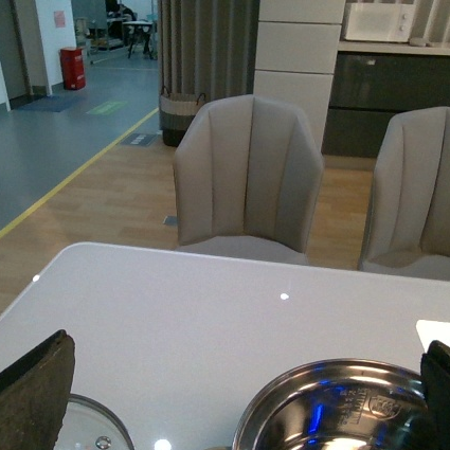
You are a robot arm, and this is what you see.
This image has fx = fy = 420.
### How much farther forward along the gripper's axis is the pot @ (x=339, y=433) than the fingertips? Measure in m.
around 0.185 metres

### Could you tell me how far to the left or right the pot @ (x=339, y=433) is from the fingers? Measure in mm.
right by 116 millimetres

